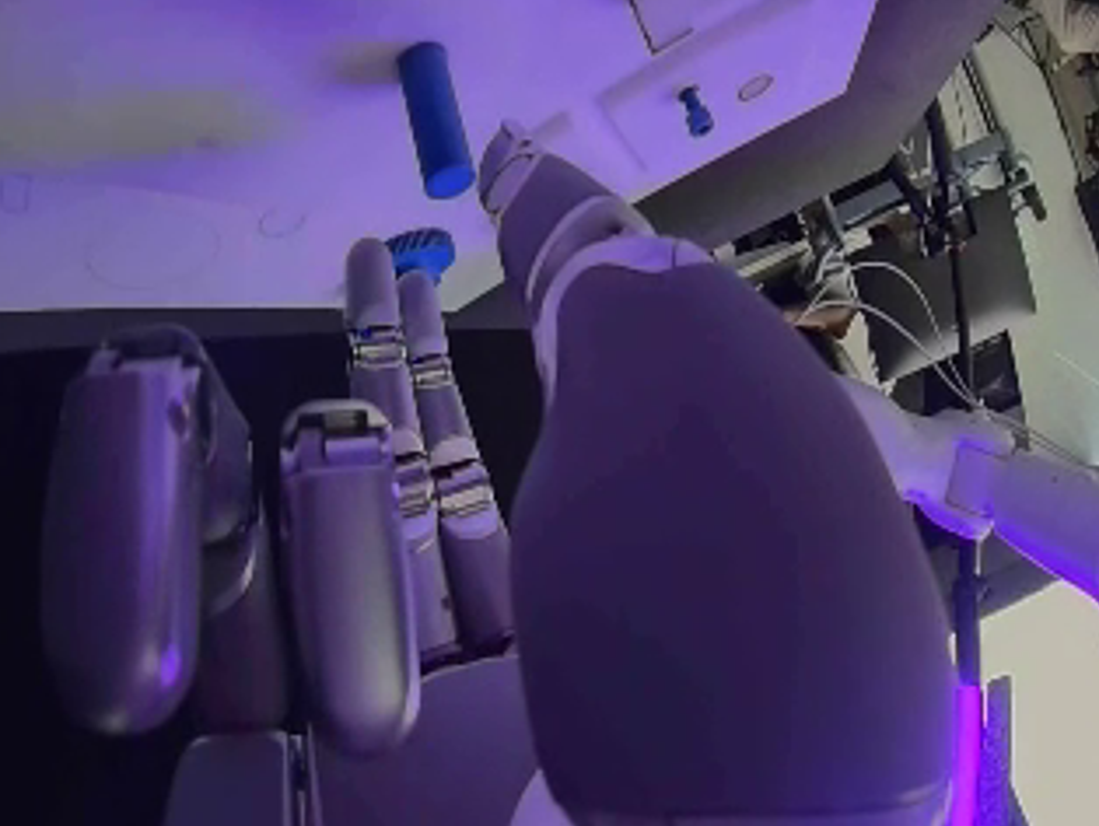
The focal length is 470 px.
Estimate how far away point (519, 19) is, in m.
0.15
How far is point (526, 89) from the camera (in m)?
0.19
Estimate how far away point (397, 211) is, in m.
0.24
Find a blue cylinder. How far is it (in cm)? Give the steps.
Pixel: (435, 117)
Opposite edges: (417, 43), (452, 193)
Size in pixels = sqrt((452 - 417)^2 + (193 - 43)^2) = 154 px
True size ≈ 4.5 cm
Distance from the camera = focal length * true size / size in pixels = 470 * 4.5 / 154 = 13.7 cm
